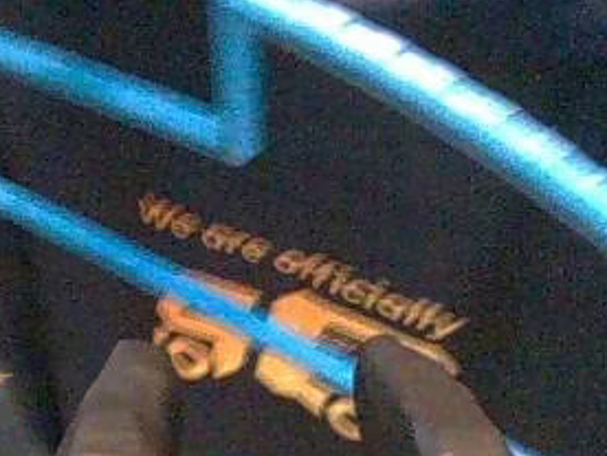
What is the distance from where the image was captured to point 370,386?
0.103 m

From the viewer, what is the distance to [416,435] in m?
0.082

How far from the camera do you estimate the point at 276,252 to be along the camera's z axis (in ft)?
1.012

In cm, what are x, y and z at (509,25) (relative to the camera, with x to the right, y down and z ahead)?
(4.5, -4.5, 20.8)

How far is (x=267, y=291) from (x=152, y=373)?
229mm

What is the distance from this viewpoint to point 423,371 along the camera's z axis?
102 millimetres

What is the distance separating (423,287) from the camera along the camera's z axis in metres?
0.284

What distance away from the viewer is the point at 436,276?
0.917ft

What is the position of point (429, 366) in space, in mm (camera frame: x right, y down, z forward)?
(15, 17, 108)

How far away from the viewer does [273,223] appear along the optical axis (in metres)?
0.302

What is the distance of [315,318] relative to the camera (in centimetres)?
31.5

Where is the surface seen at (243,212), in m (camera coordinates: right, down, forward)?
(-0.021, -0.005, 0.306)

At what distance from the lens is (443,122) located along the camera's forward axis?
0.437ft
